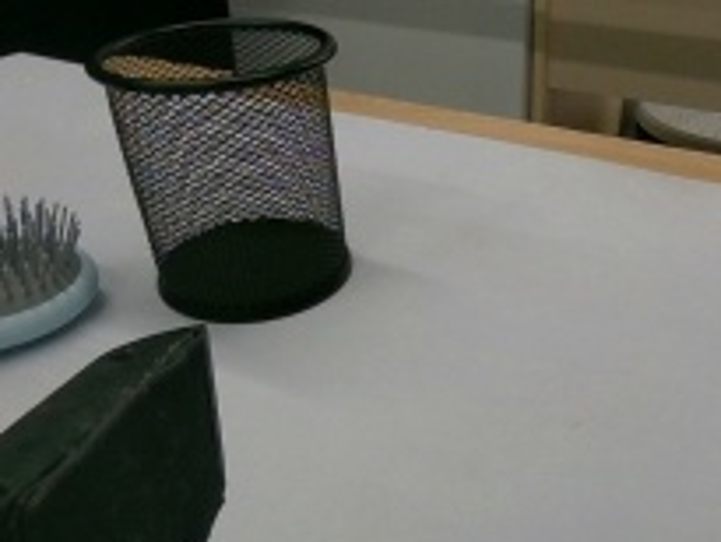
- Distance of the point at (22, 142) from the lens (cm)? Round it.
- 52 cm
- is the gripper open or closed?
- can't tell, only one finger shows
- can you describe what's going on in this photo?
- a black mesh holder stands on a table with a white surface and a light wooden edge, and a light blue brush is partly visible at the left. a dark, angular gripper finger pokes in from the lower left corner. there's some blurry furniture in the background.
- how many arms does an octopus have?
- eight
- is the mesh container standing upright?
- yes, it's standing upright on its base.
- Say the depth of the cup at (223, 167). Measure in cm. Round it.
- 28 cm
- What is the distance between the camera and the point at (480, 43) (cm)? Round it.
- 156 cm
